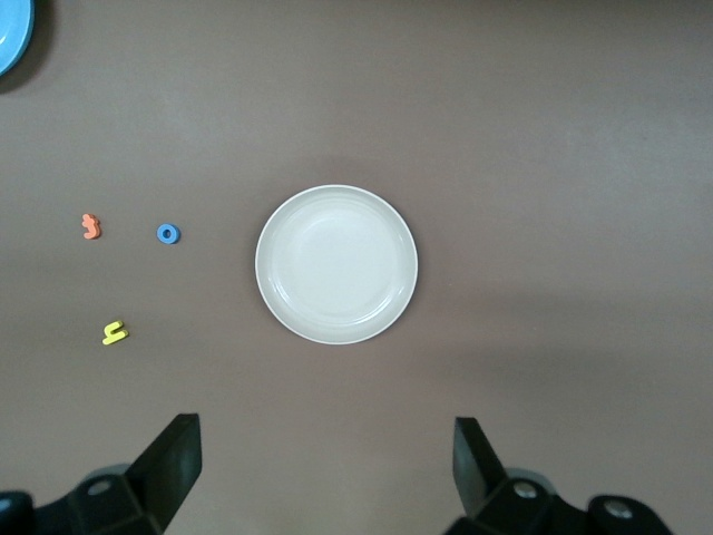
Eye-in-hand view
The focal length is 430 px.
how far do the fingers have to go forward to get to the beige plate @ (337, 264)
Measure in centimeters. Answer in JSON.
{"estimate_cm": 38.8}
Gripper vs the beige plate @ (337, 264) in the camera picture: move up or move down to point straight at it? Answer in JSON.
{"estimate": "up"}
